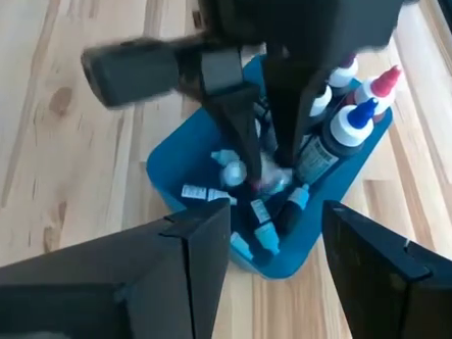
How far is the small bottle at pixel 294,207 displaced sideways from the gripper fingers (cm)? Number only. Use signs: + is right. 2.7
Give me the range from the camera to the small bottle at pixel 294,207. [cm] Number only. 28.0
